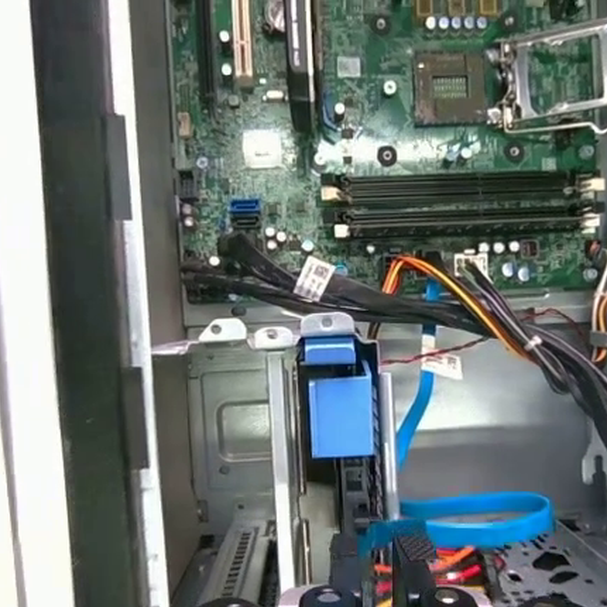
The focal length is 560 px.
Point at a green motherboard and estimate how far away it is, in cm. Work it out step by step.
Location: (400, 133)
Edge pixels: (175, 146), (595, 146)
Span in the image = 595 - 175 = 420 px
Real span: about 24.4 cm
Distance = focal length * real span / span in the image = 560 * 24.4 / 420 = 32.5 cm
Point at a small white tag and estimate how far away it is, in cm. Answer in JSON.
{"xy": [315, 274], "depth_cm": 25.3}
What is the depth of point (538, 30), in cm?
32.5
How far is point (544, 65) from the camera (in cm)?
32.4
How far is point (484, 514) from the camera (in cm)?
21.4
